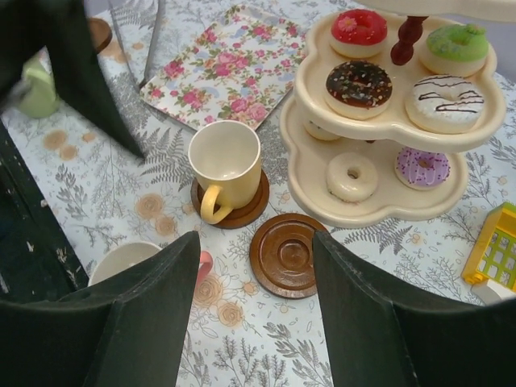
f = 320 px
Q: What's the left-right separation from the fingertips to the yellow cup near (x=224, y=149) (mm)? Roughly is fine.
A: left 42 millimeters
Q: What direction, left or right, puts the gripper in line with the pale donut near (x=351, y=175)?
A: right
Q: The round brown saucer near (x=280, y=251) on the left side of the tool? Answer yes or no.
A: no
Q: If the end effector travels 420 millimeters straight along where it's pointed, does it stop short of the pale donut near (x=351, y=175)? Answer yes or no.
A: no
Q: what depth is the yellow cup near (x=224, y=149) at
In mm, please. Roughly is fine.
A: 394 millimeters
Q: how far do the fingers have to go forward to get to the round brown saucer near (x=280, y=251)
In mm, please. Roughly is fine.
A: 124 millimeters
